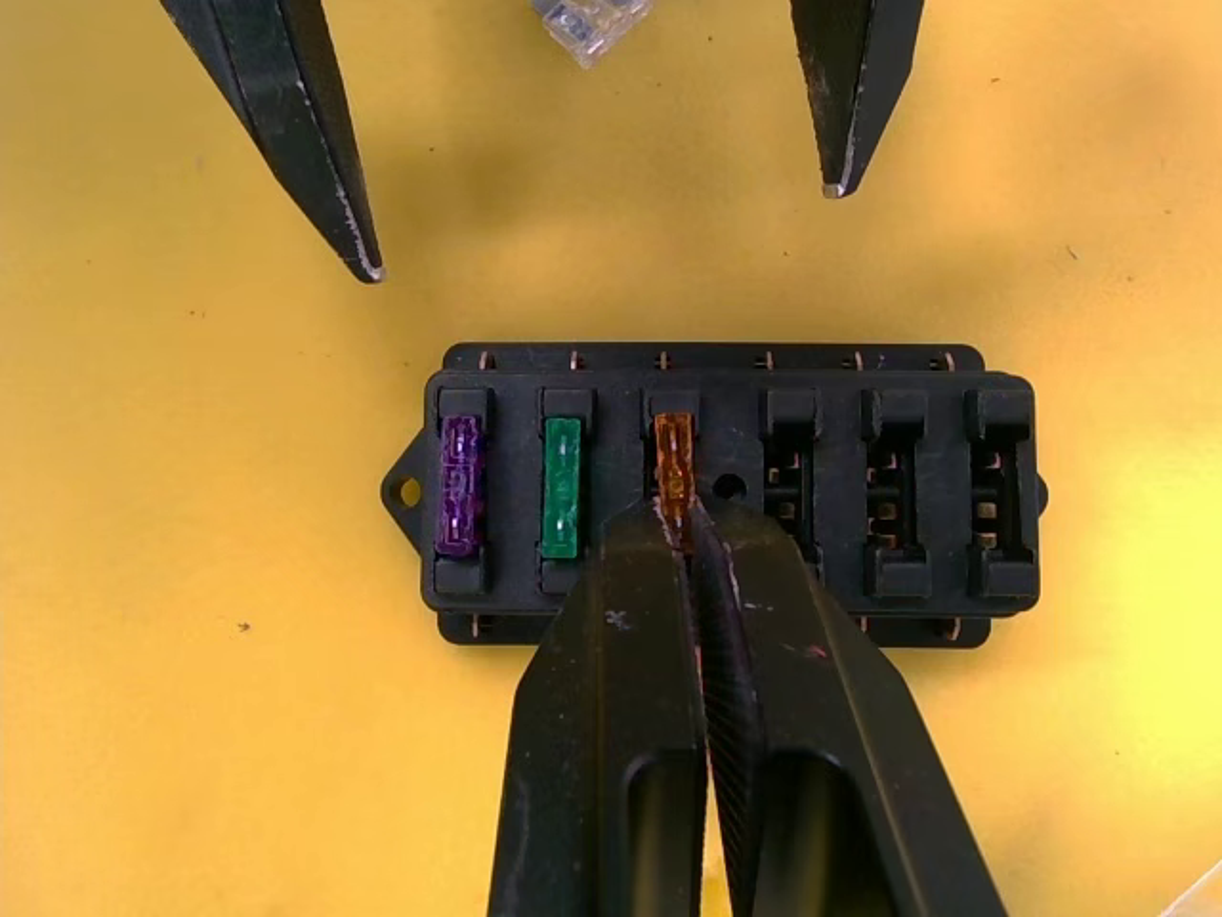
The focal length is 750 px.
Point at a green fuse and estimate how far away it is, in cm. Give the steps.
Position in the image: (562, 488)
Opposite edges: (559, 559), (564, 417)
Apparent size = √((564 - 559)² + (559 - 417)²) = 142 px
True size ≈ 1.9 cm
Depth = focal length × true size / apparent size = 750 × 1.9 / 142 = 10.0 cm
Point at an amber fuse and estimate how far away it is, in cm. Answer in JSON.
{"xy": [671, 444], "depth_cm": 10.4}
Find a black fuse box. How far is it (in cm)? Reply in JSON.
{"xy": [898, 574], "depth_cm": 10.0}
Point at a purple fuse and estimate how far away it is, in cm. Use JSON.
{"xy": [461, 488], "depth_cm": 10.1}
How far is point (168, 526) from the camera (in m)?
0.128
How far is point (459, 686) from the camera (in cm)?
12.5
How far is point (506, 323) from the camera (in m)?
0.134
